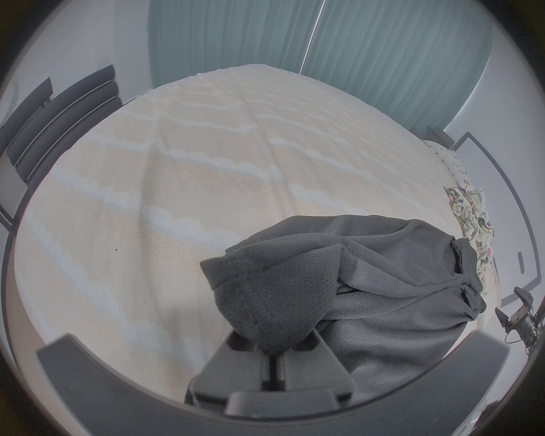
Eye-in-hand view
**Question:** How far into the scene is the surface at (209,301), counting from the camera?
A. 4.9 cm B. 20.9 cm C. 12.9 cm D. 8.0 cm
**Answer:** D. 8.0 cm

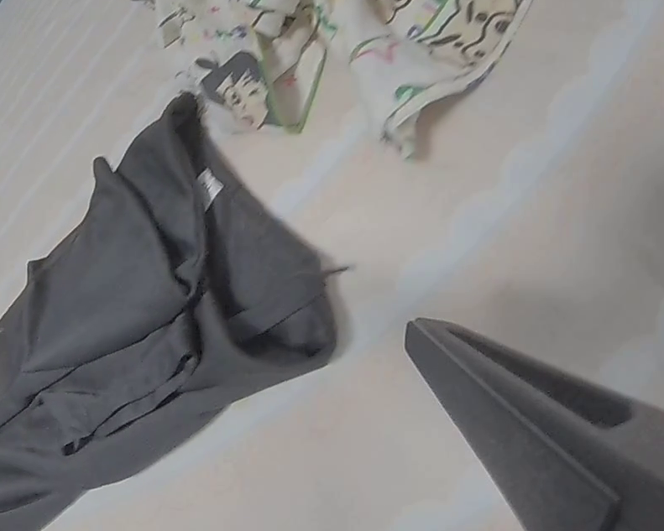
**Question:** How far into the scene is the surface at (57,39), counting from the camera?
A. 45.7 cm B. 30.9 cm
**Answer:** A. 45.7 cm

